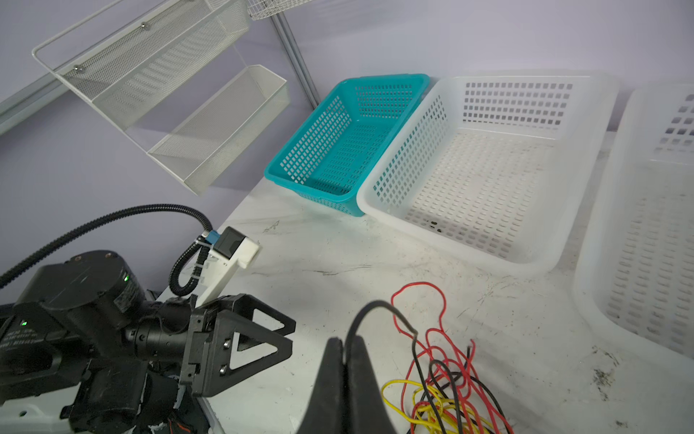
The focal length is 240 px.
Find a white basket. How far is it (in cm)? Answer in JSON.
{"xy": [478, 178], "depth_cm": 45.0}
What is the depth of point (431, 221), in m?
0.437
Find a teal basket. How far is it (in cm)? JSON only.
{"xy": [324, 163], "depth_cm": 65.0}
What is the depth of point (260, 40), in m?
0.679
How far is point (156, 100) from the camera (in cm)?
44.5
